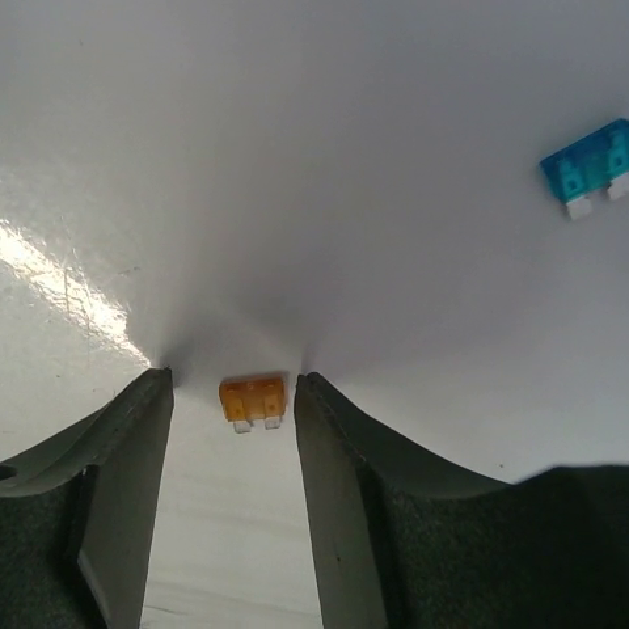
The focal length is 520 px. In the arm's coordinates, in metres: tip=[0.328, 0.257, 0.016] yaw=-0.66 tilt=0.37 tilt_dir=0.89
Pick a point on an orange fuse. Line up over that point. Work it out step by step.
Orange fuse: at (254, 399)
Where the gripper would land: (222, 380)
Offset right in the picture ≈ 0.009 m
Offset up in the picture ≈ -0.004 m
Picture right, in the arm's axes = (cos(yaw), sin(yaw)) = (cos(-0.66), sin(-0.66)) = (0.790, -0.613)
Picture up, in the arm's axes = (-sin(yaw), cos(yaw)) = (0.613, 0.790)
Move = offset right * picture right + offset up * picture up = 0.009 * (0.790, -0.613) + (-0.004) * (0.613, 0.790) = (0.005, -0.009) m
Goal = tip + move = (0.328, 0.257) + (0.005, -0.009) = (0.333, 0.248) m
Distance to move = sqrt(0.005^2 + (-0.009)^2) = 0.010 m
Lined up before moving (within 0.02 m)? 0.010 < 0.02, so yes
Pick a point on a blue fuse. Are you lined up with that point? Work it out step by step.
Blue fuse: at (598, 163)
Where the gripper would land: (222, 380)
Offset right in the picture ≈ 0.088 m
Offset up in the picture ≈ 0.062 m
Picture right, in the arm's axes = (cos(yaw), sin(yaw)) = (cos(-0.66), sin(-0.66)) = (0.790, -0.613)
Picture up, in the arm's axes = (-sin(yaw), cos(yaw)) = (0.613, 0.790)
Move = offset right * picture right + offset up * picture up = 0.088 * (0.790, -0.613) + 0.062 * (0.613, 0.790) = (0.108, -0.005) m
Goal = tip + move = (0.328, 0.257) + (0.108, -0.005) = (0.436, 0.252) m
Distance to move = sqrt(0.108^2 + (-0.005)^2) = 0.108 m
Lined up (within 0.02 m)? 0.108 >= 0.02, so no
